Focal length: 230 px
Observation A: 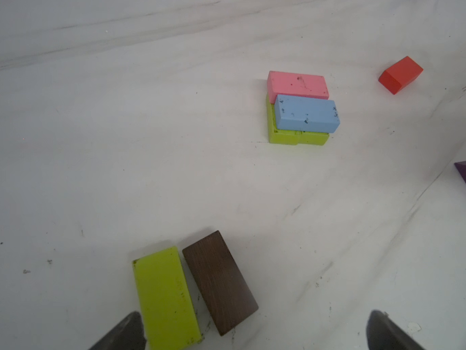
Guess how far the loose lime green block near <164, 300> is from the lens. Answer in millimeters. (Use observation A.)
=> Approximately 148 mm.
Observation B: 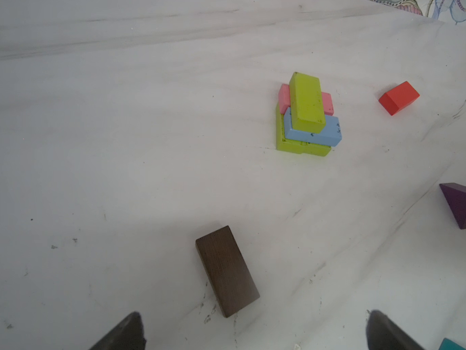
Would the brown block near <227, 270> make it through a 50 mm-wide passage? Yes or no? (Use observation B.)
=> Yes.
